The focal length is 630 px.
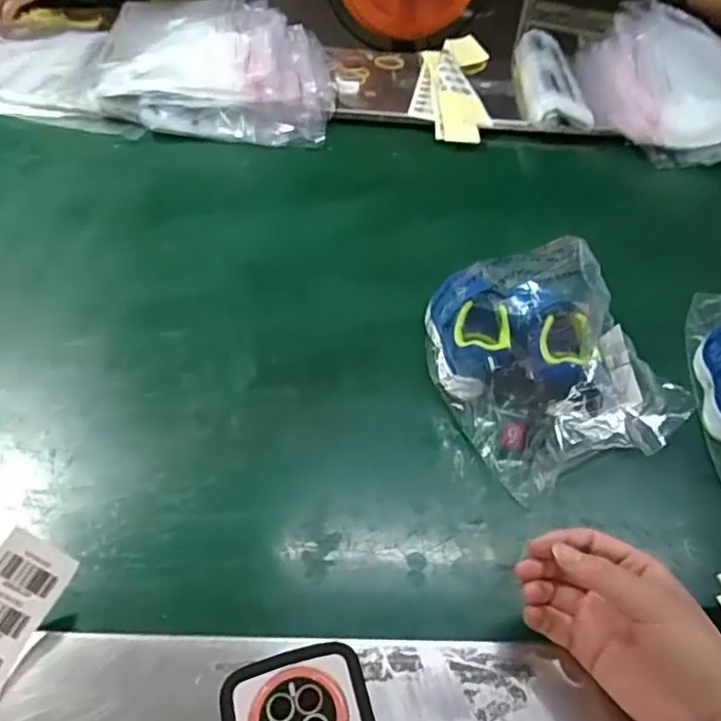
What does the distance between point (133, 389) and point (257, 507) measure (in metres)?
0.172

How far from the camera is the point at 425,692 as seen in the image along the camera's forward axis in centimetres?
37.8

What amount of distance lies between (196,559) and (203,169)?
549 millimetres

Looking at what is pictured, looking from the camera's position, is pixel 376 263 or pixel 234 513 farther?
pixel 376 263

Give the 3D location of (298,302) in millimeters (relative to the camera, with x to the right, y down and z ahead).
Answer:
(-65, -60, 655)

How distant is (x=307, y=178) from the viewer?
2.773 feet

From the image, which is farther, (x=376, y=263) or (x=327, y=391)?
(x=376, y=263)

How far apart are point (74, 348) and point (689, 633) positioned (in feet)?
1.787

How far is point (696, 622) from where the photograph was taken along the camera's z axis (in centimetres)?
35.6

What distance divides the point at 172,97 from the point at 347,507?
685mm

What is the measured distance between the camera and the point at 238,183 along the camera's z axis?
0.806 meters

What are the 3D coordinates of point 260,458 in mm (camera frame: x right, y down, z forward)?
(-82, 80, 515)

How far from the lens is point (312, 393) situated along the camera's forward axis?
568mm

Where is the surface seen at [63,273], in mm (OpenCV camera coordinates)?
(-316, -92, 667)

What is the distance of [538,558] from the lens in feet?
1.320

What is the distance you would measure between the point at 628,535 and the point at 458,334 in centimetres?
21.7

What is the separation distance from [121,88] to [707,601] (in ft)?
3.062

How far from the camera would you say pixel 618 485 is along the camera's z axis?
512mm

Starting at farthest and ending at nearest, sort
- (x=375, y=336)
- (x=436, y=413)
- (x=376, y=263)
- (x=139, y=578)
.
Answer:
(x=376, y=263) → (x=375, y=336) → (x=436, y=413) → (x=139, y=578)

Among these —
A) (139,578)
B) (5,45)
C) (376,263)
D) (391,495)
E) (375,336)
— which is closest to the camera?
(139,578)

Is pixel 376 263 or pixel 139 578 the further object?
pixel 376 263

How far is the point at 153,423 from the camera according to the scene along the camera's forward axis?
535mm

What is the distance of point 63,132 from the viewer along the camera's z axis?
2.902 ft
